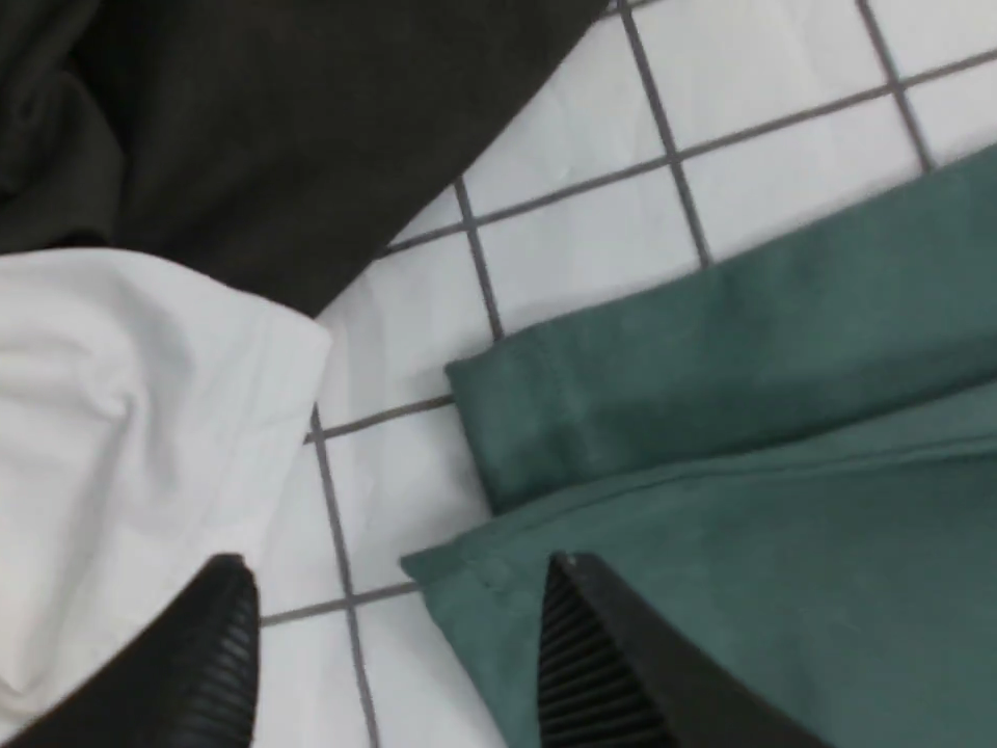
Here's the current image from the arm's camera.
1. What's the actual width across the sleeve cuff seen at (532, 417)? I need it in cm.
Around 2.2 centimetres, I'd say.
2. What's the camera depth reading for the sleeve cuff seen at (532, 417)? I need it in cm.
It's about 20.6 centimetres away.
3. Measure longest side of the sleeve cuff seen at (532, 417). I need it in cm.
Maybe 3.4 centimetres.
